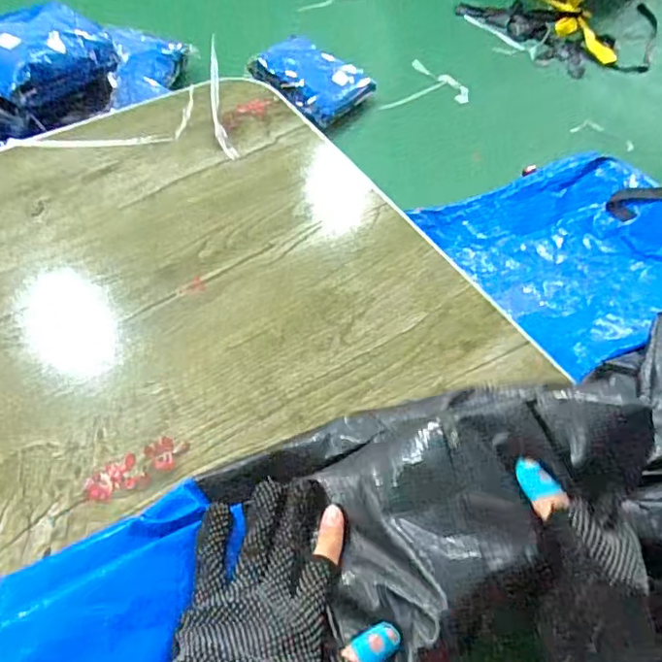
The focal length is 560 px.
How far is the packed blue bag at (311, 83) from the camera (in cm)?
137.5
